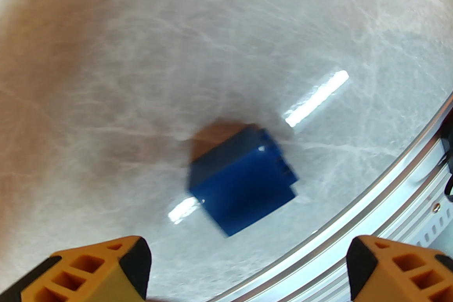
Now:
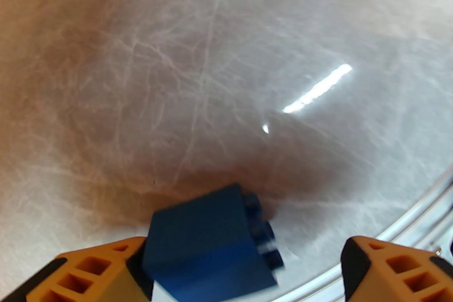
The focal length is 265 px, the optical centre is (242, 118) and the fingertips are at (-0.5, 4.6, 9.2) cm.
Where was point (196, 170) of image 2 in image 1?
[226, 117]
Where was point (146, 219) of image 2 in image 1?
[185, 165]
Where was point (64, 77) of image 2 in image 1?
[124, 52]
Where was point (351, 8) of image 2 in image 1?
out of view
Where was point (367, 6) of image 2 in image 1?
out of view
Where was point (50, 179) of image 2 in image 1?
[102, 138]
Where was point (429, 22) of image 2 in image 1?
[388, 4]
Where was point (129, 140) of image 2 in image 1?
[175, 96]
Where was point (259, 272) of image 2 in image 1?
[278, 189]
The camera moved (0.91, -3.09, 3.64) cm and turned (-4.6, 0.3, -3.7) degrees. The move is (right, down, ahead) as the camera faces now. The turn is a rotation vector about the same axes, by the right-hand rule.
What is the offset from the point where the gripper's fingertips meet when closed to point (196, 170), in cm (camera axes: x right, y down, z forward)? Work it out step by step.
In image 1: (226, 117)
Lens distortion: small
Corrected for the turn = (226, 117) rotated by (4.6, -0.3, 3.7) degrees = (225, 95)
Disparity in y = 95 − 170 = -75 px
Pixels from centre = 95 − 118 = -23 px
Depth = (focal length × move down − pixels from centre × move ahead) / disparity = (265 × (-3.09) − (-23) × 3.64) / (-75) = (-818.85 − (-83.72)) / (-75) = -735.13 / (-75) = 9.8 cm
Right of the camera = (x − centre x) × depth / focal length = (196 − 242) × 9.8 / 265 = -1.7 cm
Down from the camera = (y − centre y) × depth / focal length = (170 − 118) × 9.8 / 265 = 1.9 cm
Offset = (right, down, depth) − fingertips = (-1.7, 1.9, 9.8) − (-0.5, 4.6, 9.2) = (-1.2, -2.7, 0.6) cm
Between the fingers? no
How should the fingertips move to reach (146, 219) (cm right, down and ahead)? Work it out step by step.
In image 1: (185, 165)
Lens distortion: too large to triangulate
Estimated depth ≈ 9.9 cm
Right of the camera ≈ -4.1 cm
Down from the camera ≈ 4.2 cm
Offset = (right, down, depth) − fingertips = (-4.1, 4.2, 9.9) − (-0.5, 4.6, 9.2) = (-3.6, -0.4, 0.7) cm
Between the fingers? maybe
